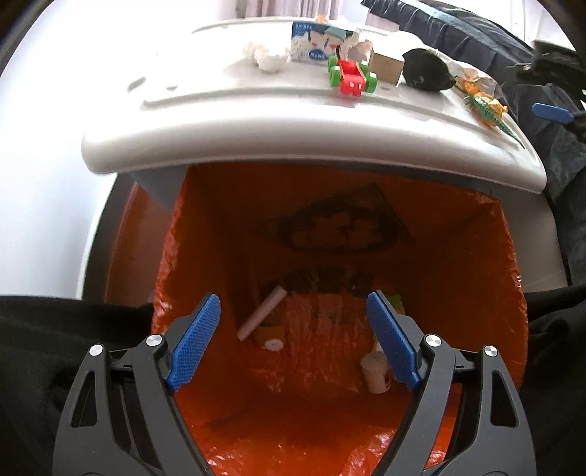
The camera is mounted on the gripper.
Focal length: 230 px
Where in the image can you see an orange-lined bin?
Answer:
(476, 256)
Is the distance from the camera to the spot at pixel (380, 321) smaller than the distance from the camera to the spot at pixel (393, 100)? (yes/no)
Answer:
Yes
